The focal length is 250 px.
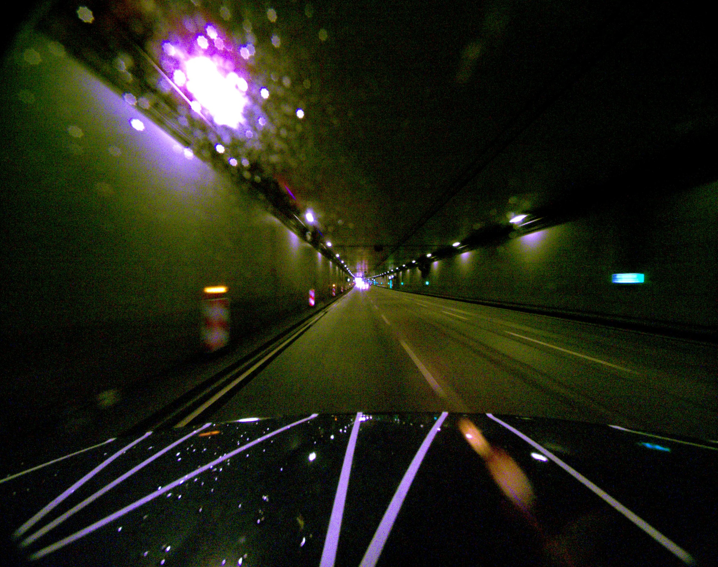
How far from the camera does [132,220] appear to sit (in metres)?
3.76

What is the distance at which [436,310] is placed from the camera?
611 inches

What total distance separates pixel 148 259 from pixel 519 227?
1629 centimetres

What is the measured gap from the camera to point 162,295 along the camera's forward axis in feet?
14.1

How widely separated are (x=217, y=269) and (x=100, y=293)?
2.73m

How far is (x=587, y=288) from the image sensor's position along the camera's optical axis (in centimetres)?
1012

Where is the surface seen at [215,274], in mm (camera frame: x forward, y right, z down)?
(5859, -3371, -270)

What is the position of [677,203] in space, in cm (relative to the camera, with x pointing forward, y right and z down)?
(724, 912, -237)

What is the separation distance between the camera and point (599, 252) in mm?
9607

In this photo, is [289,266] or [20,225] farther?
[289,266]

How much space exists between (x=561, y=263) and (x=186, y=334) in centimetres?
1423

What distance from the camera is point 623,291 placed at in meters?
8.73

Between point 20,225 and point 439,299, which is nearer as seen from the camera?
point 20,225

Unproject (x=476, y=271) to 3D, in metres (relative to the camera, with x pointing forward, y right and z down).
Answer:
(19.87, 9.18, -1.15)

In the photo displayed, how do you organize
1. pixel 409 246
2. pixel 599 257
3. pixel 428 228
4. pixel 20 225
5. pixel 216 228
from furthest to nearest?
pixel 409 246
pixel 428 228
pixel 599 257
pixel 216 228
pixel 20 225

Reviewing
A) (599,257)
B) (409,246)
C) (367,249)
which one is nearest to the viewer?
(599,257)

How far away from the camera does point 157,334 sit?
4.16 meters

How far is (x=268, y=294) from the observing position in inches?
362

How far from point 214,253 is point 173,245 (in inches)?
51.4

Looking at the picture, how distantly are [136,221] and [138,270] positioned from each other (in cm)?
74

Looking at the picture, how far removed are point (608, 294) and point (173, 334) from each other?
13355mm

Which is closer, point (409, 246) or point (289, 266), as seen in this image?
point (289, 266)

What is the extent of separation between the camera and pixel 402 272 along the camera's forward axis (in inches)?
2194
